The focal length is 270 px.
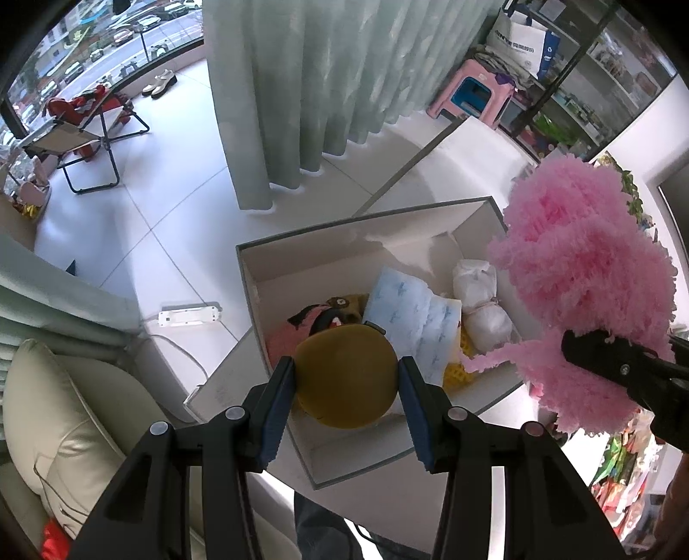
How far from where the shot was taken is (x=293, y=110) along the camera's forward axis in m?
0.565

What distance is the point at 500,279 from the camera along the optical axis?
10.88 inches

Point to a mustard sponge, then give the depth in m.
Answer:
(345, 379), 0.103 m

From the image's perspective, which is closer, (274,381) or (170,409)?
(274,381)

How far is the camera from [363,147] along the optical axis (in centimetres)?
103.3

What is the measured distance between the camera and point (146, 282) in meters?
0.742

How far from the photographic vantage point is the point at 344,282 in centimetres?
29.4

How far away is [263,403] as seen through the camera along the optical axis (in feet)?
0.264

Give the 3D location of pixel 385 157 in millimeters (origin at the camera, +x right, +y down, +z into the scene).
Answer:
(166, -596, 1036)

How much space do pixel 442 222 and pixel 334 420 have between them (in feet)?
0.848

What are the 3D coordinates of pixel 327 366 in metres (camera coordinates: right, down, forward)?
(-0.008, 0.029, 0.104)

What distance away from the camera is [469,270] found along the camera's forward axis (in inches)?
11.08

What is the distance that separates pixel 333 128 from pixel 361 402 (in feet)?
3.163

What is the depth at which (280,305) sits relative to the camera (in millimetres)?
273

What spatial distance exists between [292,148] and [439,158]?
0.506 m

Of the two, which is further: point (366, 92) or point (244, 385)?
point (366, 92)

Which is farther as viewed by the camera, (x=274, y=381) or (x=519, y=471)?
(x=274, y=381)

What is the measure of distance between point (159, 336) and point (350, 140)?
1.069 metres
